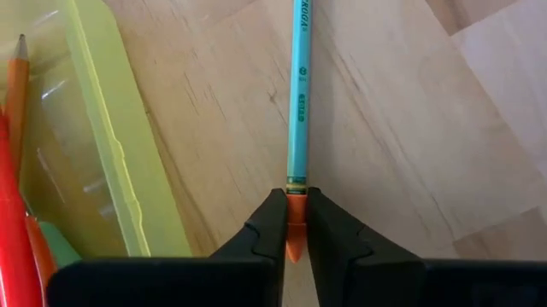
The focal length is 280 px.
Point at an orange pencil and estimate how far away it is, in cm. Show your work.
Location: (18, 66)
Endpoints: (12, 160), (21, 34)
Apparent size = √((21 - 12)² + (160 - 34)²) = 126 px
True size ≈ 5.5 cm
Depth = focal length · true size / apparent size = 280 · 5.5 / 126 = 12.2 cm
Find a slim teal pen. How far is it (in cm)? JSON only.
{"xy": [299, 112], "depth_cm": 9.2}
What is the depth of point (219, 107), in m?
0.103
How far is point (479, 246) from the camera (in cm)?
8.7
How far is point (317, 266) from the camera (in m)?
0.088
